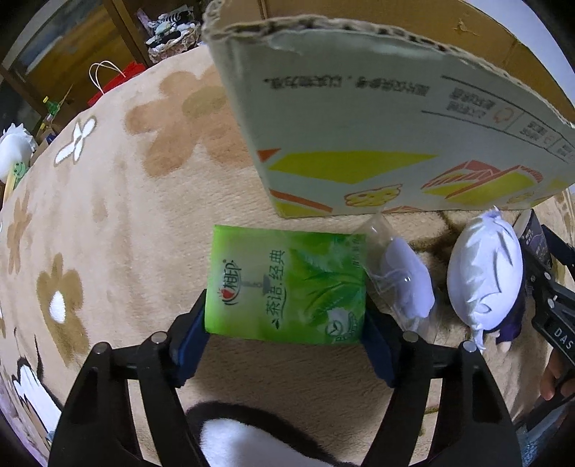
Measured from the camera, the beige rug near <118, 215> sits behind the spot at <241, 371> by 2.9 cm.
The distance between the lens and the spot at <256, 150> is 6.1 cm.
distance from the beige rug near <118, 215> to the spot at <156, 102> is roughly 11.9 cm
